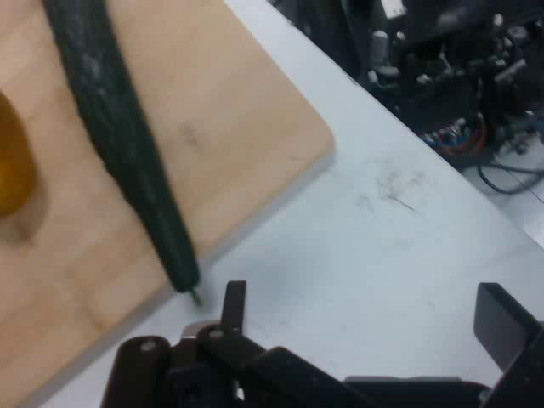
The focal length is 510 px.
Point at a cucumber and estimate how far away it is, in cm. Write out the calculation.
Location: (119, 136)
Endpoints: (100, 159), (154, 140)
Size in pixels = sqrt((154 - 100)^2 + (159 - 140)^2) = 57 px
Real size ≈ 3.3 cm
Depth = focal length * real size / size in pixels = 510 * 3.3 / 57 = 29.5 cm
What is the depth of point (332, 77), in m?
0.320
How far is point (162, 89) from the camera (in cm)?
32.3
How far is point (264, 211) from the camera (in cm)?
31.8
